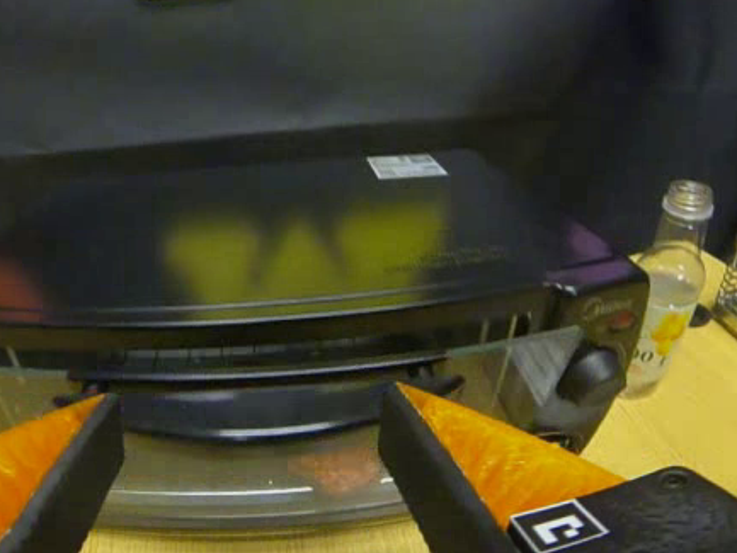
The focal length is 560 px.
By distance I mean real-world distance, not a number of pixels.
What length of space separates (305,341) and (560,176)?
0.552 metres

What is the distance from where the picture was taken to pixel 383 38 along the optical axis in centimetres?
51.1

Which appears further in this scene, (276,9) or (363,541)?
(276,9)

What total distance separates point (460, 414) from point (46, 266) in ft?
0.623

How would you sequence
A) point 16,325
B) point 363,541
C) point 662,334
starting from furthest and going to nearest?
point 662,334, point 363,541, point 16,325

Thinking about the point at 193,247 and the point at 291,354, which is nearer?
the point at 291,354

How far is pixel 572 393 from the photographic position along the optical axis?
237 mm

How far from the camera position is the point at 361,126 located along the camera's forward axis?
0.544 meters

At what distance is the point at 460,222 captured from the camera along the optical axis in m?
0.267

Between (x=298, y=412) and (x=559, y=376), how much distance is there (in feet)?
0.382

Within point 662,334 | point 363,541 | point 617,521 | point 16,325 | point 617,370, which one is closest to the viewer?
point 617,521

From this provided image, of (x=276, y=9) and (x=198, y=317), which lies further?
(x=276, y=9)

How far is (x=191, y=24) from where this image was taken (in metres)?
0.448

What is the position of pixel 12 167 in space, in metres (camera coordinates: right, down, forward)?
(-0.354, -0.112, 0.449)

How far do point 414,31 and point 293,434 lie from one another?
49.2cm

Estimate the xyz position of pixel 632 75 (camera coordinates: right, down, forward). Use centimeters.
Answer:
(36.6, -27.3, 61.9)

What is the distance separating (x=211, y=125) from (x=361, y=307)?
1.249 ft

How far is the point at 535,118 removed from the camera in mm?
602

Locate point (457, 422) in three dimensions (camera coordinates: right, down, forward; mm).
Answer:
(24, 43, 135)

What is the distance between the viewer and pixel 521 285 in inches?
8.23

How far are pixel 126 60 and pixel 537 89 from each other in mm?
460

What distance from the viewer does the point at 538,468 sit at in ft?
0.362

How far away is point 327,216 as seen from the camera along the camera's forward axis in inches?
10.93
